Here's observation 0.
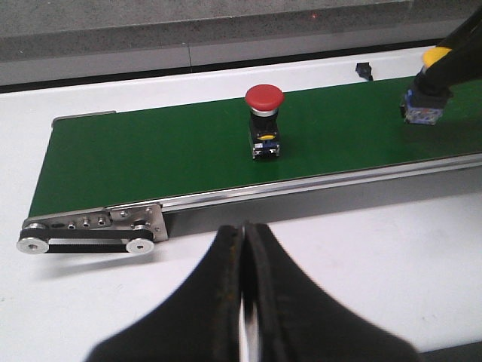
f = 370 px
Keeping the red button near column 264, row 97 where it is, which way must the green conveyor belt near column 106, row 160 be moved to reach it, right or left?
Right
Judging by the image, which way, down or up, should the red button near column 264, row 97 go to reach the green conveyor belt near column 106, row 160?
Down
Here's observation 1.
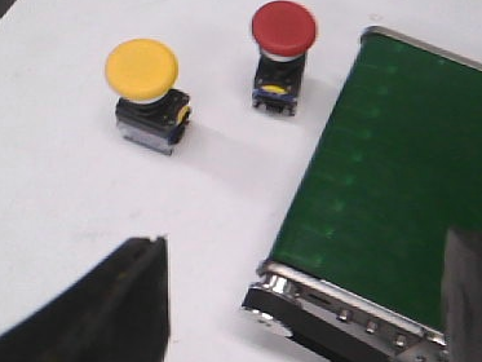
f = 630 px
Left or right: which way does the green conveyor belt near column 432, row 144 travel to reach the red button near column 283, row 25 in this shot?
Left
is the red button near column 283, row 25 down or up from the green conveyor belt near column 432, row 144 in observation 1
Up
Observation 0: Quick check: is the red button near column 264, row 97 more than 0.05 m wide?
No
